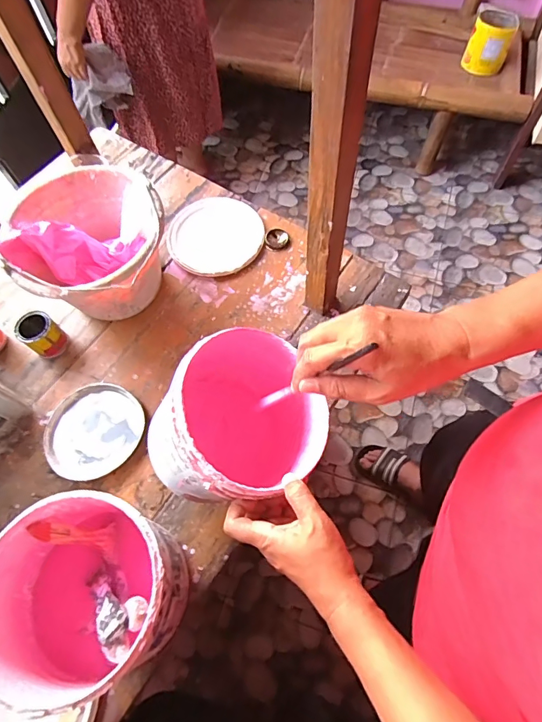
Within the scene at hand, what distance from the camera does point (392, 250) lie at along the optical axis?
1.68m

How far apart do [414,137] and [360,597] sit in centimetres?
205.5

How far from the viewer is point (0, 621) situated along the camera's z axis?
0.45m

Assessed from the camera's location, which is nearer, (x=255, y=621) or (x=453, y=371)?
(x=453, y=371)

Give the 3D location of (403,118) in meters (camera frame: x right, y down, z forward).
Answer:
(0.639, -1.171, 2.017)

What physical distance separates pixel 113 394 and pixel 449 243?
1.48 m

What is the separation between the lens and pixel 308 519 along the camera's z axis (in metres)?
0.40

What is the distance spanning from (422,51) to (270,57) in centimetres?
63.9

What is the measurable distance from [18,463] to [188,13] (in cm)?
146.1

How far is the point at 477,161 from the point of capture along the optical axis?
1818 millimetres

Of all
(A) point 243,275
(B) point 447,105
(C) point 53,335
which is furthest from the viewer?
(B) point 447,105

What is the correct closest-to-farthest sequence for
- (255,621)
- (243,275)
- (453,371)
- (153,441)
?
(453,371)
(153,441)
(243,275)
(255,621)

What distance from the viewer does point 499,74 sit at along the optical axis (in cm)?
162.0

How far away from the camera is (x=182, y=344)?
0.73 m

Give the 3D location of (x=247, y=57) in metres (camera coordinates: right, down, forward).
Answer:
(-0.096, -1.260, 1.731)

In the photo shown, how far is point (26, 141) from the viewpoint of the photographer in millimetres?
1598

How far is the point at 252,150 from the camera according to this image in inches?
79.05

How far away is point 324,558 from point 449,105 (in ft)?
5.73

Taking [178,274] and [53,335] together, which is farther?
[178,274]

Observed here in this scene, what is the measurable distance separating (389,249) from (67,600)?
5.080 ft

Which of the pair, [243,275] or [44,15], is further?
[44,15]

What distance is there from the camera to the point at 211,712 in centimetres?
104.6

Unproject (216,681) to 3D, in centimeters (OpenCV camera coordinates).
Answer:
(-14.1, 82.3, 113.2)
